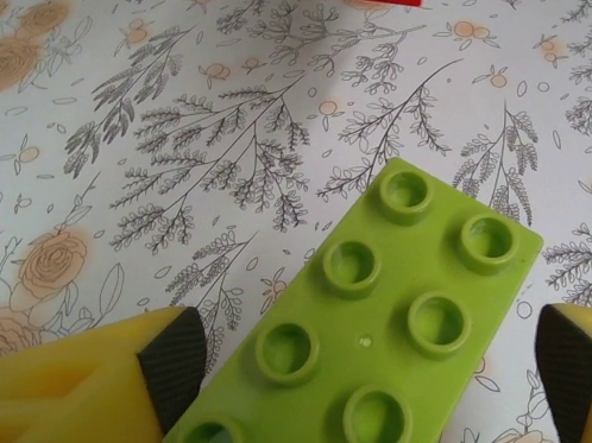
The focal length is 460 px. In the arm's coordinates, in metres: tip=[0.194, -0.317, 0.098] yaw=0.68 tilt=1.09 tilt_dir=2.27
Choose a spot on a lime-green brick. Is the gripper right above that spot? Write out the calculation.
Lime-green brick: pixel (382, 348)
Going straight down, the gripper lands at: (369, 327)
Error right in the picture: about 0.003 m
Error up in the picture: about -0.009 m
Picture right, in the arm's axes = (cos(yaw), sin(yaw)) = (cos(0.68), sin(0.68)) = (0.778, 0.629)
Picture up, in the arm's axes = (-sin(yaw), cos(yaw)) = (-0.629, 0.778)
Move = error right * picture right + error up * picture up = 0.003 * (0.778, 0.629) + (-0.009) * (-0.629, 0.778) = (0.008, -0.005) m
New position = tip + move = (0.194, -0.317) + (0.008, -0.005) = (0.202, -0.322) m
Length of the move = sqrt(0.008^2 + (-0.005)^2) = 0.009 m
Lined up (within 0.02 m)? 0.009 < 0.02, so yes
